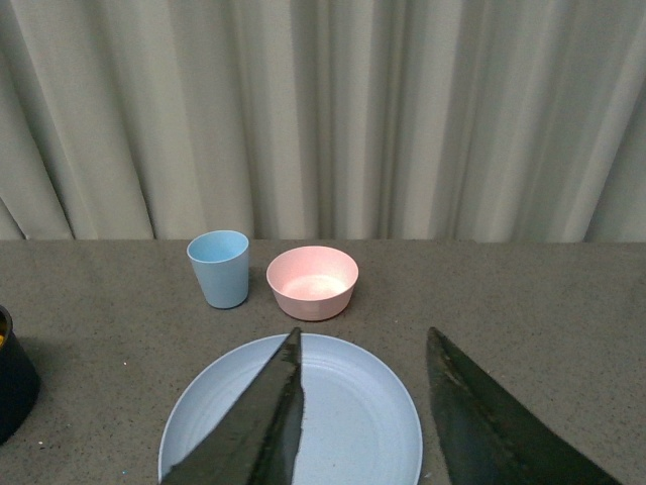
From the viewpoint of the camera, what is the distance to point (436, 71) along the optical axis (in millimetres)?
552

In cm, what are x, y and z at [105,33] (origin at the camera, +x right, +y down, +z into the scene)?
(-29.4, -28.8, 53.6)

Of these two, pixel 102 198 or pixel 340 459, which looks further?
pixel 102 198

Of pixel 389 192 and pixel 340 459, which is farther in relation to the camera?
pixel 389 192

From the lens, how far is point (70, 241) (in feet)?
2.266

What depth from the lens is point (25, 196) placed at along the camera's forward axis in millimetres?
643

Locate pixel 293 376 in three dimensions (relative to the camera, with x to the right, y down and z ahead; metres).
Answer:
(-0.006, 0.026, 0.081)

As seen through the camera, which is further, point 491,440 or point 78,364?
point 78,364

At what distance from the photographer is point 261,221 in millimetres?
697

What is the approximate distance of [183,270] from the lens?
0.614 metres

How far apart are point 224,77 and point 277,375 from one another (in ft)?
1.832

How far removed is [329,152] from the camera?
0.644m

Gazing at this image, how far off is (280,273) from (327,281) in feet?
0.226

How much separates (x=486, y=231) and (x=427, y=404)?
0.374 metres

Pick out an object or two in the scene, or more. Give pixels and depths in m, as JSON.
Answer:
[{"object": "plate", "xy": [202, 424], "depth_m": 0.375}]

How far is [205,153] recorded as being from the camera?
597mm

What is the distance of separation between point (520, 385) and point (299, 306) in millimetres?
257

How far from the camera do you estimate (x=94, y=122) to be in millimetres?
576
